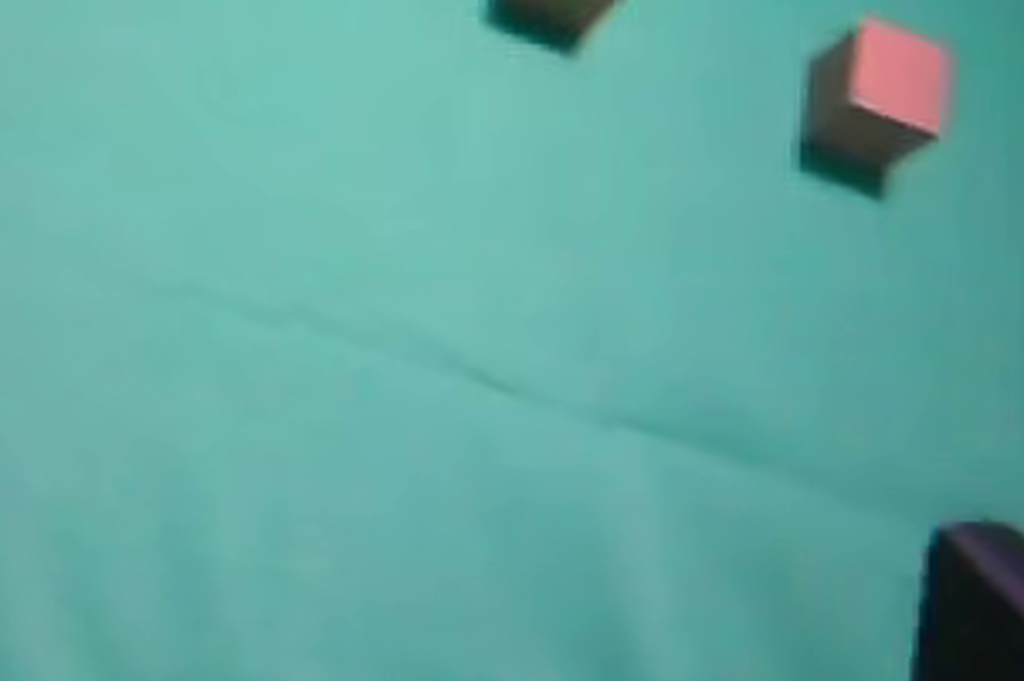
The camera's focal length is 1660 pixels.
lens-to-shaded cube at [883, 86] distance:
48 cm.
the shaded cube at [883, 86] physical width:
4 cm.
